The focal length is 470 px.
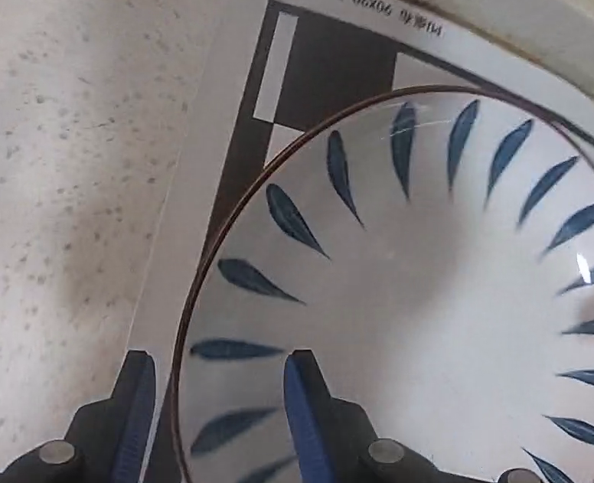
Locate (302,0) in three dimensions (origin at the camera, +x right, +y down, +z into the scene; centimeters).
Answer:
(0.5, -9.6, 17.0)

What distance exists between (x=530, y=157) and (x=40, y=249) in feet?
0.609

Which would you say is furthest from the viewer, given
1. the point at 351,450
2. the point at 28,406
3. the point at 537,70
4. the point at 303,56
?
the point at 537,70

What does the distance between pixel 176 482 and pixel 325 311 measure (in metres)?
0.081

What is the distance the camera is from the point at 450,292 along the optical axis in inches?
6.85

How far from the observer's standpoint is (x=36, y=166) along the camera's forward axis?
14.2 cm

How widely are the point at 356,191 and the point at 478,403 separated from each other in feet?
0.335

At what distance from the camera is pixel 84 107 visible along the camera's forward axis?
148mm

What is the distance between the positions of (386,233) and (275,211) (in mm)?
46

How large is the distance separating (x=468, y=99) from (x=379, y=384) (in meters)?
0.108

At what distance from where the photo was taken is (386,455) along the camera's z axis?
0.080m

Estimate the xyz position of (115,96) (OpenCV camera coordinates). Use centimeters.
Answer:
(-6.3, -5.2, 15.1)

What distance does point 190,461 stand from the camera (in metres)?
0.126

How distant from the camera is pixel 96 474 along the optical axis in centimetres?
6.9

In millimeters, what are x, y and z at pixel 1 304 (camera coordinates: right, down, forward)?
(-100, 22, 137)

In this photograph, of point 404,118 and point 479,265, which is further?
point 479,265

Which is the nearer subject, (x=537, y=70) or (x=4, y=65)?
(x=4, y=65)

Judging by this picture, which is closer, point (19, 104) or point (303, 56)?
point (19, 104)

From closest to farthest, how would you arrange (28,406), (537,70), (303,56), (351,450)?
(351,450) < (28,406) < (303,56) < (537,70)

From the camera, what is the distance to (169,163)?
6.07 inches

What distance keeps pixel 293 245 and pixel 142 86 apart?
0.254ft

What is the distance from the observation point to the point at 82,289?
0.474 ft

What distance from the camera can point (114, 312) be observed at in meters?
0.147
